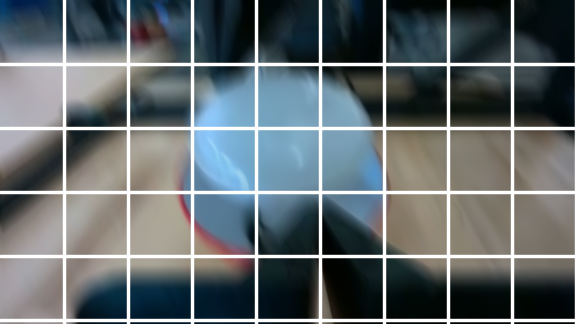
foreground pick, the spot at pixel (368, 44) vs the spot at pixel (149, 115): the spot at pixel (149, 115)
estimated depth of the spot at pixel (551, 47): 0.417 m
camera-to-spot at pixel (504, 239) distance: 0.284 m
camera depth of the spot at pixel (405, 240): 0.290 m
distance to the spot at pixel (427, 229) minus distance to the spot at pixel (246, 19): 0.118 m
